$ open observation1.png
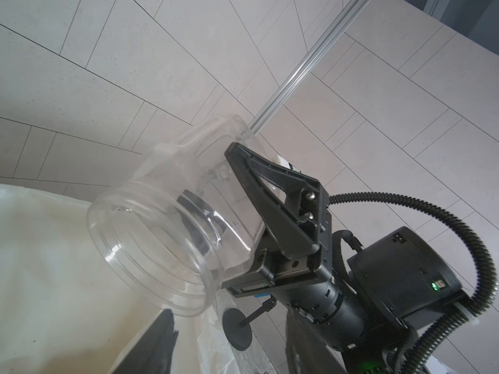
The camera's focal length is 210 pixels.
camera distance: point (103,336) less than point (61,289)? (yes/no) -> no
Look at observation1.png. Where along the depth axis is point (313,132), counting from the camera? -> approx. 27.6 inches
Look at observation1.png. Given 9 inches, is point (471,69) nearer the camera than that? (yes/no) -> no
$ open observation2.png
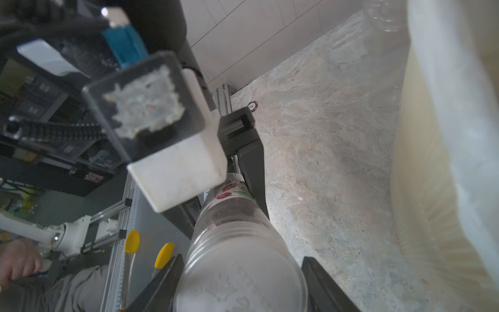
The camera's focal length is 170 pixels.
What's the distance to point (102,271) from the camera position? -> approx. 26.6 inches
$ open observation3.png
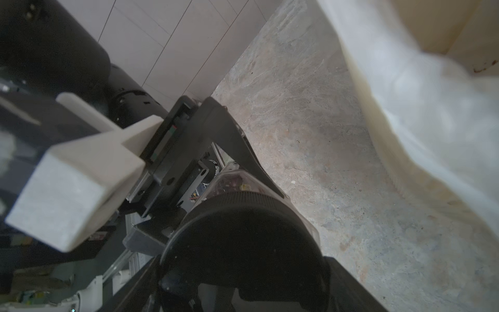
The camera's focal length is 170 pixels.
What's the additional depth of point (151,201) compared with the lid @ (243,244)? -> approx. 2.8 inches
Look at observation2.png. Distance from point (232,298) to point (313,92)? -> approx. 19.7 inches
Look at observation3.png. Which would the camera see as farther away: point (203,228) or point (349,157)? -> point (349,157)
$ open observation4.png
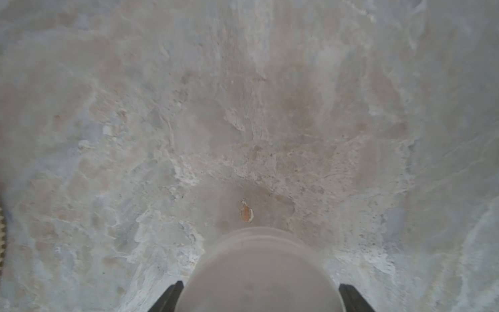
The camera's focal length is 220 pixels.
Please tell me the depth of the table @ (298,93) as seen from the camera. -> approx. 5.2 inches
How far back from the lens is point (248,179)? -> approx. 5.2 inches
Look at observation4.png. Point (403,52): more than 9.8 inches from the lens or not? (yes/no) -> no
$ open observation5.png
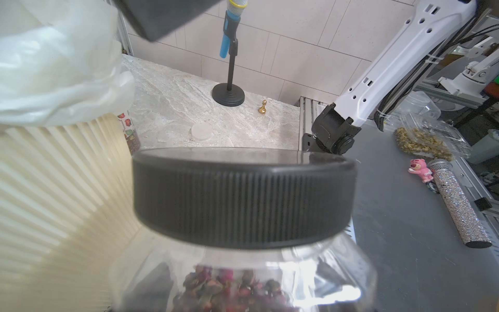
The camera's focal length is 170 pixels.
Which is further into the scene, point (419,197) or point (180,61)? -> point (180,61)
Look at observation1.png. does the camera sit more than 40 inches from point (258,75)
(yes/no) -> no
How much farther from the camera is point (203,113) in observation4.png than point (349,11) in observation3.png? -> 3.0 inches
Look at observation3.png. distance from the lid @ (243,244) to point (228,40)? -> approx. 26.4 inches
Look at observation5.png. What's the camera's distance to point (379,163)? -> approx. 20.7 inches
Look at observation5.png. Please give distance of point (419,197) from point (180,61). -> approx. 34.8 inches
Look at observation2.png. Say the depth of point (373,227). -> approx. 11.8 inches
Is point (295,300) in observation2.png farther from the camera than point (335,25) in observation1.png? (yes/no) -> no
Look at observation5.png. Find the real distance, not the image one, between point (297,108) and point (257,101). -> approx. 5.9 inches
